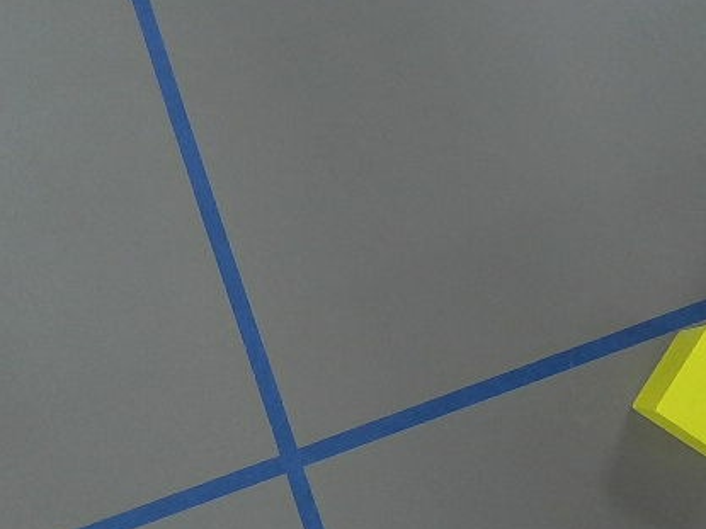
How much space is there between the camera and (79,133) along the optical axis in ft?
1.562

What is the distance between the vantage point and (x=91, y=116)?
47.7 cm

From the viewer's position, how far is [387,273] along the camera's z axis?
443mm

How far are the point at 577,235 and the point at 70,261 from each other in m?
0.289

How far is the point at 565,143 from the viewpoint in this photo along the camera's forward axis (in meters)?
0.441

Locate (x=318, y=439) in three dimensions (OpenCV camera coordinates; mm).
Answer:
(-18, 96, 434)

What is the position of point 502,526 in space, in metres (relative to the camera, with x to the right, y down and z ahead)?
(0.080, 0.140, 0.416)

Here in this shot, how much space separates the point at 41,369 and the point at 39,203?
0.317 ft

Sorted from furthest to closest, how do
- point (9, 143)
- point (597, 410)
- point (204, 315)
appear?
point (9, 143) → point (204, 315) → point (597, 410)

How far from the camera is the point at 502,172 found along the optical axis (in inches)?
17.43

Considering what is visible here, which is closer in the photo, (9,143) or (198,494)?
(198,494)

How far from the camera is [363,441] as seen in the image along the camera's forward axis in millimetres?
431

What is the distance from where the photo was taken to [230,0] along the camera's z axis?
0.477 metres

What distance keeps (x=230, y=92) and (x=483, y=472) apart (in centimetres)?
26.0

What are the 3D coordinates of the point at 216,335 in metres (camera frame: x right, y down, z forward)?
(-0.076, 0.040, 0.449)

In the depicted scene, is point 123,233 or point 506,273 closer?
point 506,273

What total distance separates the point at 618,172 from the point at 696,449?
156 mm

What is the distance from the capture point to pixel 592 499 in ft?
1.351

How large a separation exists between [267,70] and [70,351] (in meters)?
0.196

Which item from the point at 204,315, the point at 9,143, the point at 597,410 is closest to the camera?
the point at 597,410

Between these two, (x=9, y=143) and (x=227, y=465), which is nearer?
(x=227, y=465)

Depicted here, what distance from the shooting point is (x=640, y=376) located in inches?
16.45

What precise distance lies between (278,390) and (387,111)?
0.170m
